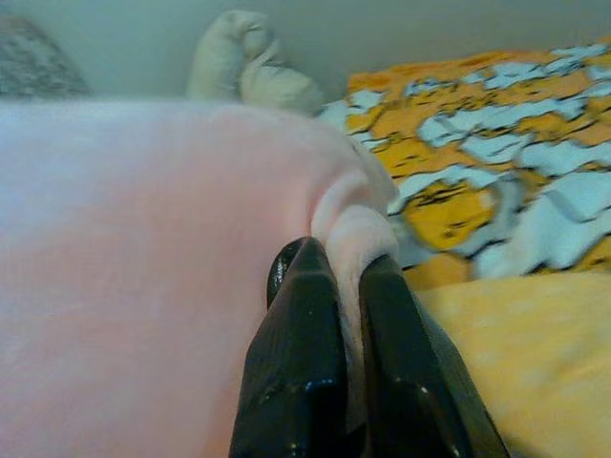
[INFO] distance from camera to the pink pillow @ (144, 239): 10.6 cm
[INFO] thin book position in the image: not found
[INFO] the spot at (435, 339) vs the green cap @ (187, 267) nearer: not visible
